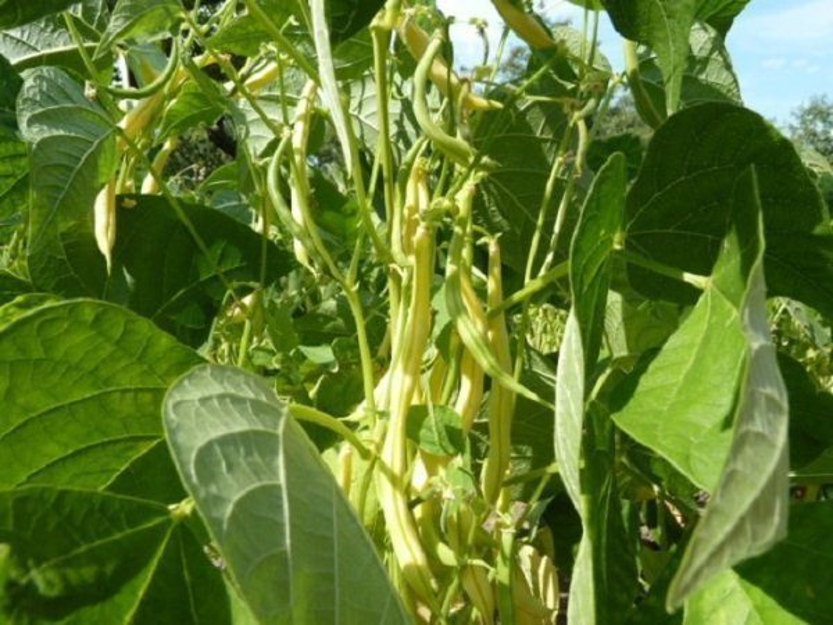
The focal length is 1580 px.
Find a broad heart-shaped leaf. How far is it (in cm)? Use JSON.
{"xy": [754, 422], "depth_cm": 49.8}
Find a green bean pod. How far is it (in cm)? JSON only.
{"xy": [497, 392], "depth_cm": 73.8}
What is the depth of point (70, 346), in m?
0.667
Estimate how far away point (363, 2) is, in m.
0.718
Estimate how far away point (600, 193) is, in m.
0.664
